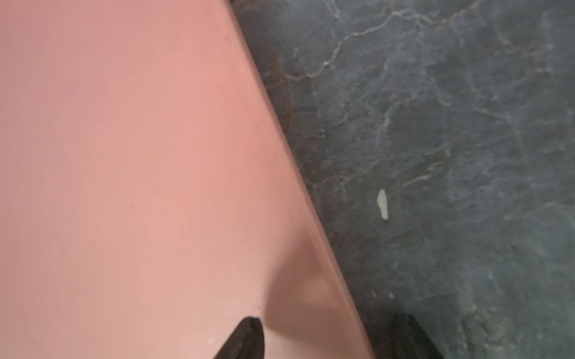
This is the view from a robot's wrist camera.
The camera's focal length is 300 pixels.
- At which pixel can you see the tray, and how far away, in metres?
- (70, 150), 0.118 m
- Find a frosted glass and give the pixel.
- I don't see the frosted glass anywhere in the frame.
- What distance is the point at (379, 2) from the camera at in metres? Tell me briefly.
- I'd say 0.083 m.
